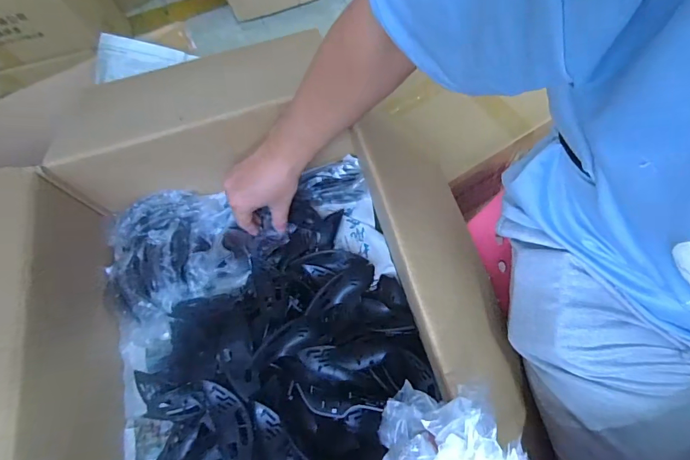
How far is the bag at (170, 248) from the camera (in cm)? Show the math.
Edges: (107, 269), (234, 223)
Real size ≈ 17.6 cm
Apparent size = √((234 − 107)² + (269 − 223)²) = 135 px
Focal length ≈ 420 px
Depth = focal length × real size / apparent size = 420 × 17.6 / 135 = 54.8 cm
